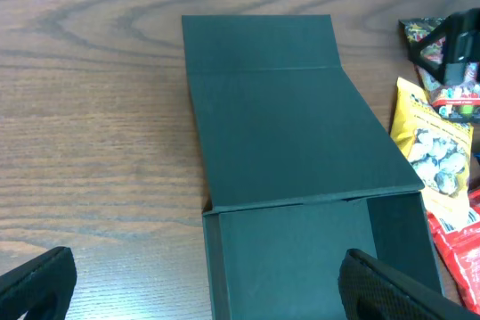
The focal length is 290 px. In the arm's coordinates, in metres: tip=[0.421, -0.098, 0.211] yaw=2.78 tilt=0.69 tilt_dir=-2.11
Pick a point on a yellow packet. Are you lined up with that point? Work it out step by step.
Yellow packet: pixel (433, 141)
Going straight down, the gripper lands at: (173, 237)
Error right in the image ≈ 0.294 m
Error up in the image ≈ 0.111 m
Image right, in the arm's axes = (cos(yaw), sin(yaw)) = (cos(2.78), sin(2.78)) = (-0.935, 0.354)
Image up, in the arm's axes = (-sin(yaw), cos(yaw)) = (-0.354, -0.935)
Move = error right × image right + error up × image up = 0.294 × (-0.935, 0.354) + 0.111 × (-0.354, -0.935) = (-0.314, 0.000) m
New position = tip + move = (0.421, -0.098) + (-0.314, 0.000) = (0.107, -0.098) m
Distance to move = √((-0.314)² + 0.000²) = 0.314 m
Lined up (within 0.02 m)? 0.314 ≥ 0.02, so no
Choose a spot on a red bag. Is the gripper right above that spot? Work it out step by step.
Red bag: pixel (461, 245)
Going straight down, the gripper lands at: (173, 237)
Error right in the image ≈ 0.320 m
Error up in the image ≈ -0.006 m
Image right, in the arm's axes = (cos(yaw), sin(yaw)) = (cos(2.78), sin(2.78)) = (-0.935, 0.354)
Image up, in the arm's axes = (-sin(yaw), cos(yaw)) = (-0.354, -0.935)
Move = error right × image right + error up × image up = 0.320 × (-0.935, 0.354) + (-0.006) × (-0.354, -0.935) = (-0.297, 0.119) m
New position = tip + move = (0.421, -0.098) + (-0.297, 0.119) = (0.124, 0.021) m
Distance to move = √((-0.297)² + 0.119²) = 0.320 m
Lined up (within 0.02 m)? 0.320 ≥ 0.02, so no
